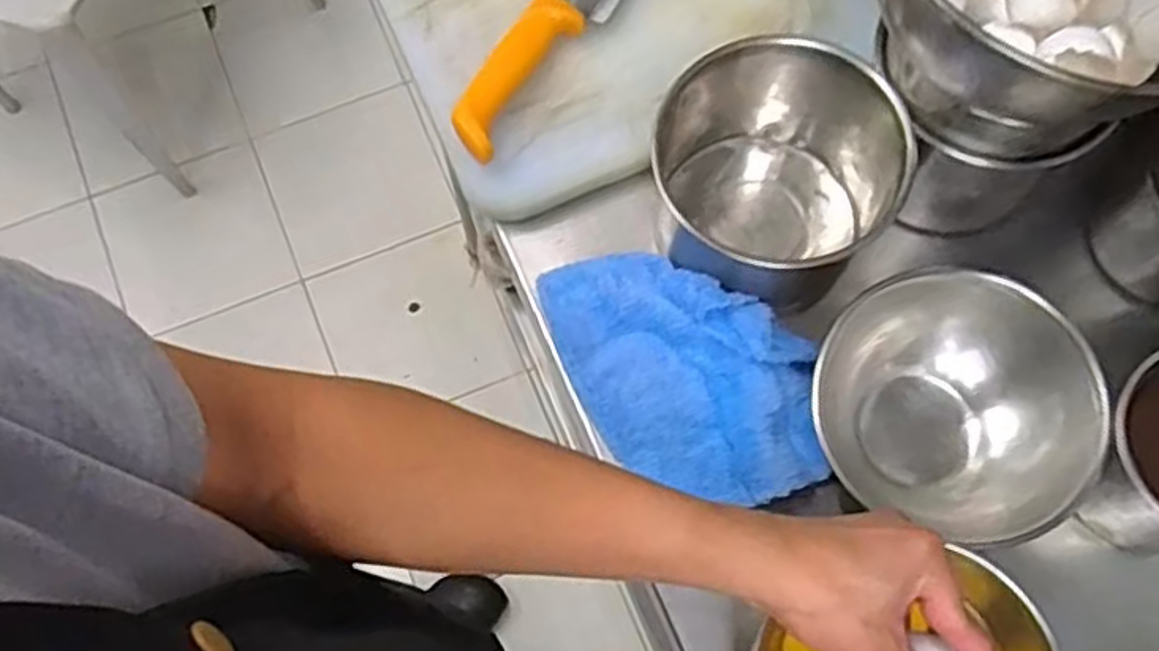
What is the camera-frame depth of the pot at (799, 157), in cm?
60.6
